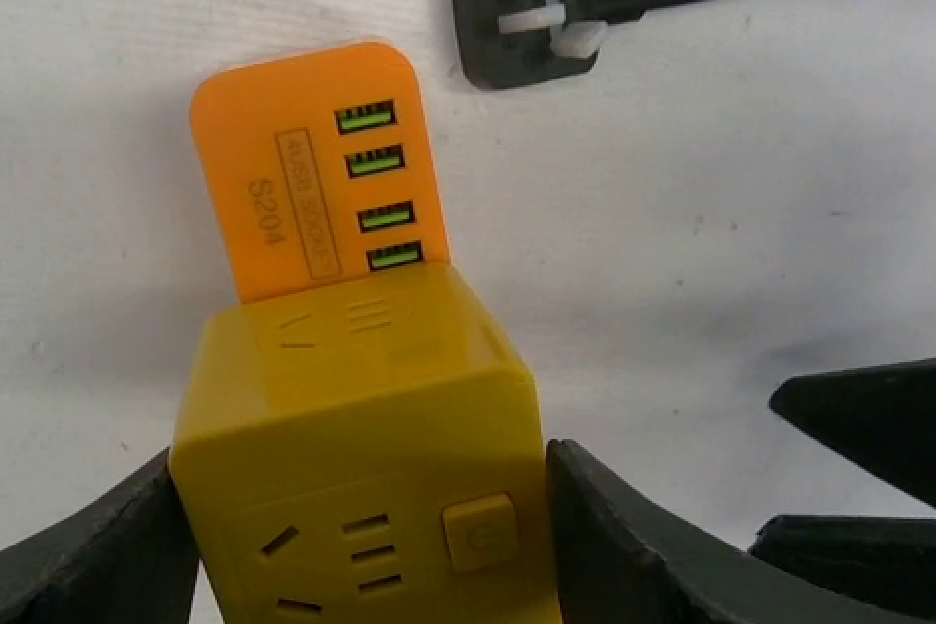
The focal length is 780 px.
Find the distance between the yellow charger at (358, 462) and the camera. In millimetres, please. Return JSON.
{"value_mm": 120}
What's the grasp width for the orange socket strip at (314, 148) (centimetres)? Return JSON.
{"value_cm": 4.7}
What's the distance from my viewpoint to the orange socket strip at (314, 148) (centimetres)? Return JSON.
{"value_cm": 16.0}
